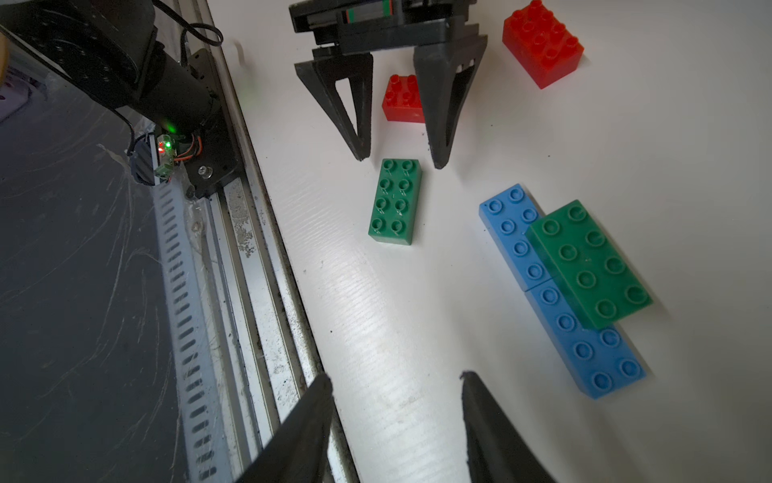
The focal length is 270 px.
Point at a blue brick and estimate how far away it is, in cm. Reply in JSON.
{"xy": [508, 212], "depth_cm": 19.5}
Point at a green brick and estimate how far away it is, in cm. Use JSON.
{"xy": [601, 289], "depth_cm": 15.7}
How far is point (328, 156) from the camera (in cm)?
26.5
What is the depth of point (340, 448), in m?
0.197
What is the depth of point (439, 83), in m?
0.153
